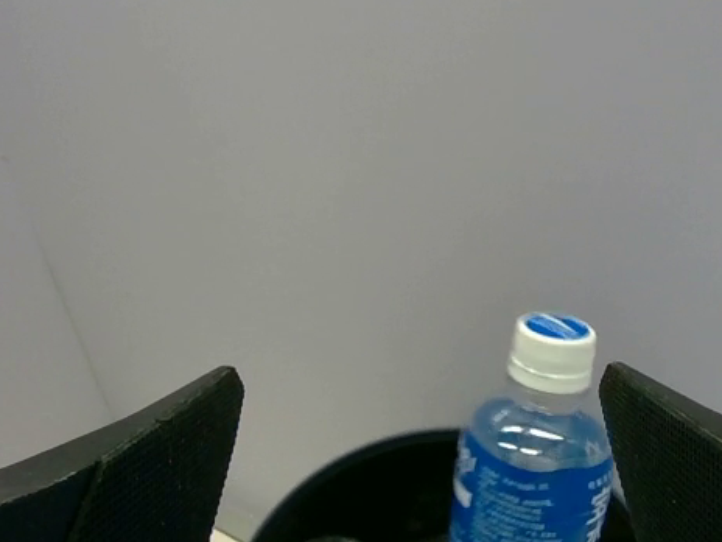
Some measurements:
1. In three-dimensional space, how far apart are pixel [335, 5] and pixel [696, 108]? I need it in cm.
The distance separating pixel [335, 5] and pixel [696, 108] is roughly 20.1 cm.
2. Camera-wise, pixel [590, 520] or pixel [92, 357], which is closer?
Measured from the camera, the closer of pixel [590, 520] and pixel [92, 357] is pixel [590, 520].
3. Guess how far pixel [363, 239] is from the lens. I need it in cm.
The estimated depth of pixel [363, 239] from the camera is 40.7 cm.
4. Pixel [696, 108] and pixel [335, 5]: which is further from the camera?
Of pixel [696, 108] and pixel [335, 5], the more remote from the camera is pixel [335, 5].
